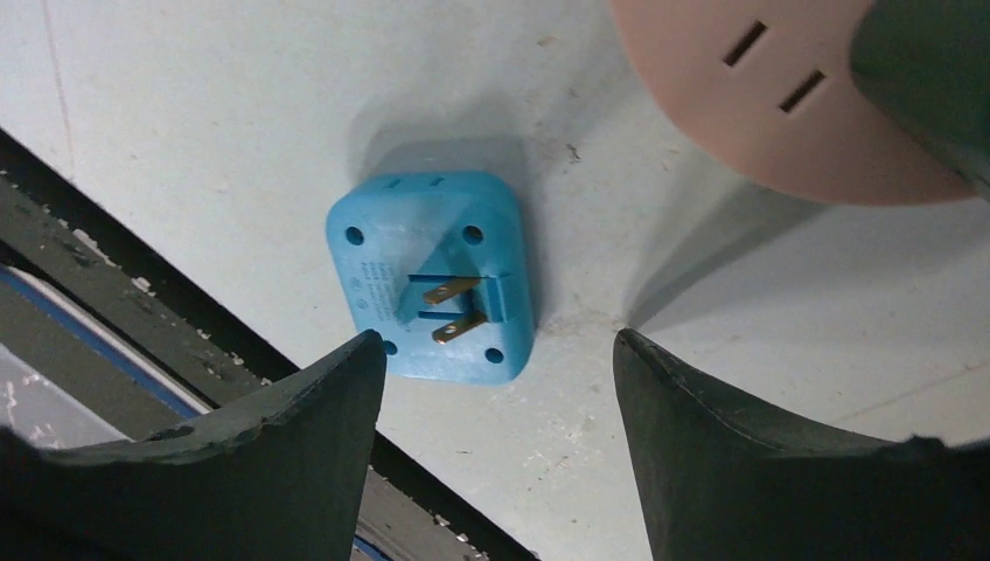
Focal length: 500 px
What's the lateral misalignment of the round pink socket @ (771, 94) relative to the jaws? Use a full sentence.
Answer:
For the fingers to line up with the round pink socket @ (771, 94), the hand should shift 5 cm to the right.
